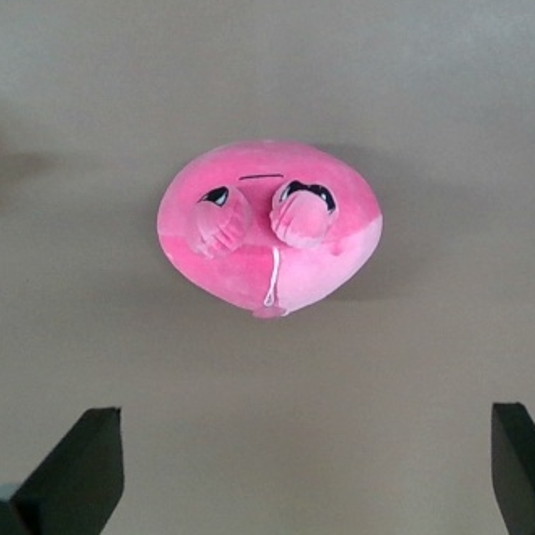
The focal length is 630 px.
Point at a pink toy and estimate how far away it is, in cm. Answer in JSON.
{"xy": [268, 224], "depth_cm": 47.1}
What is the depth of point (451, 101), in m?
0.601
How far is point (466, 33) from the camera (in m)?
0.591
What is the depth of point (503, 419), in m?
0.150
